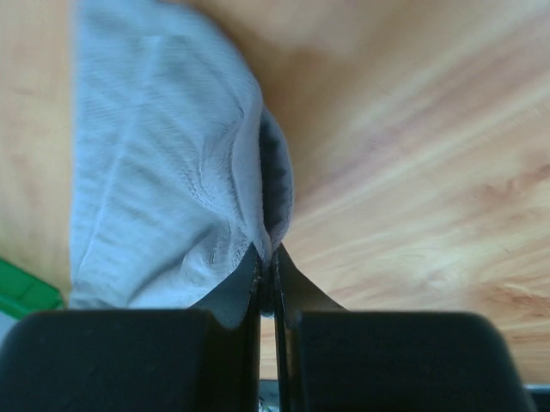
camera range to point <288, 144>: 0.184 m
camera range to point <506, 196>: 0.157 m
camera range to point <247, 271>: 0.105 m
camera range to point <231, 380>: 0.047 m
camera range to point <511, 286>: 0.199 m
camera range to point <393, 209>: 0.189 m
